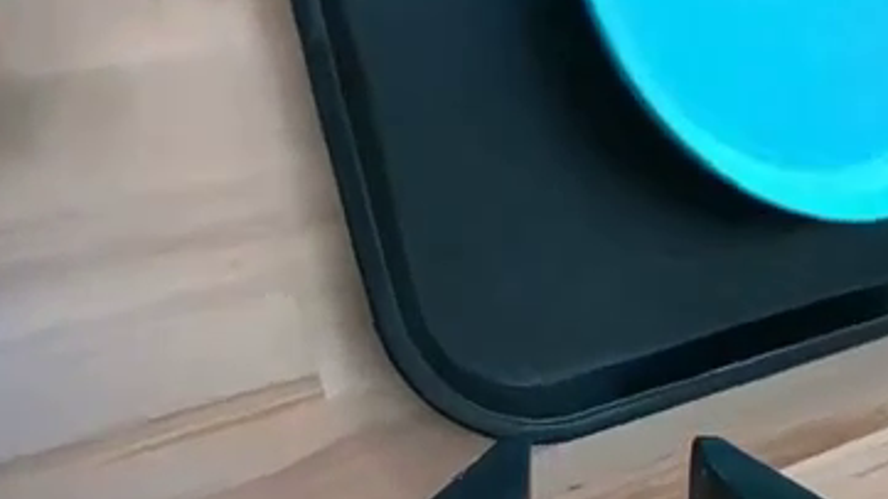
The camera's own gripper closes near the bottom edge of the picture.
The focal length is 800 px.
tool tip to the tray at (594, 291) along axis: 228 millimetres
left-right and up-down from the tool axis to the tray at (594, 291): 9 millimetres to the right, then 41 millimetres down
